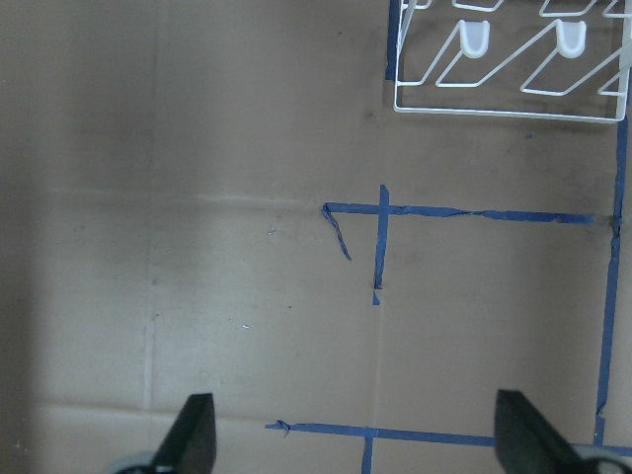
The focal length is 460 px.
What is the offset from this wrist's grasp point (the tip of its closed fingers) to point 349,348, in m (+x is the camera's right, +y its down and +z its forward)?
(0.022, 0.062, 0.334)

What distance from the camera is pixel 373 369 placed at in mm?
493

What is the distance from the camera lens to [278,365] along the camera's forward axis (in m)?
0.50

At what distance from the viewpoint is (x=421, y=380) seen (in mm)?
490

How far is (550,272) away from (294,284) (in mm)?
268

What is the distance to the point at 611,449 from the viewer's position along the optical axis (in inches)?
18.87

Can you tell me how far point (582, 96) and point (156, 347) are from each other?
523 mm

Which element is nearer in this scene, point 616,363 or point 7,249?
point 616,363

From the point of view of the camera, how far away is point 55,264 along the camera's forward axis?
0.51 meters

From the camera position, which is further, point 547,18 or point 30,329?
point 30,329

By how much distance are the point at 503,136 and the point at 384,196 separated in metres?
0.14

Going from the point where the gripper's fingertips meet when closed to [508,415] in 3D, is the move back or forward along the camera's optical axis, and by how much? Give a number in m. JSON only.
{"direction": "back", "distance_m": 0.025}

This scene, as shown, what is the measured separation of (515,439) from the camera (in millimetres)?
130

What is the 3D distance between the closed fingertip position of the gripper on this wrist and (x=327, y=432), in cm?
37.3

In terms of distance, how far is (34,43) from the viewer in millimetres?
504

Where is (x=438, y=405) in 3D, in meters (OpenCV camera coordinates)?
(0.129, 0.180, 0.490)

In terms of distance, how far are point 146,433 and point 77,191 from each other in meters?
0.28

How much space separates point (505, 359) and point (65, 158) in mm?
524

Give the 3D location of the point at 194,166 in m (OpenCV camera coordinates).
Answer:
(-0.134, -0.077, 0.498)

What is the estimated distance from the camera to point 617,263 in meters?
0.47

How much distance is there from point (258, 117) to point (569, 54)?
0.968 ft

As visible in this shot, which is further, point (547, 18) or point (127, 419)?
point (127, 419)

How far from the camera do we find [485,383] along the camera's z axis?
486mm

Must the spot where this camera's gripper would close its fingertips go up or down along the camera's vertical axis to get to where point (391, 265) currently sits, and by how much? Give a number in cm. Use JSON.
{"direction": "up", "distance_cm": 2.8}

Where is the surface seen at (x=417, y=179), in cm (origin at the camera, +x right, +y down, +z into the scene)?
(10.4, -6.1, 48.2)
